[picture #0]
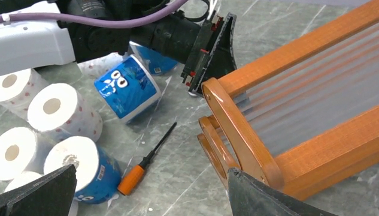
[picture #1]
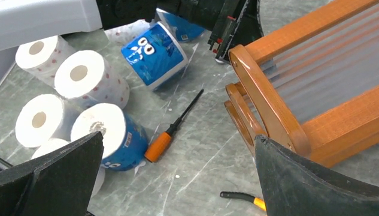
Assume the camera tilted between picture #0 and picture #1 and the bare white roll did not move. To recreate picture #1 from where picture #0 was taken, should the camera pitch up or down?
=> Down.
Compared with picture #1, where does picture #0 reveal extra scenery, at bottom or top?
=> Top.
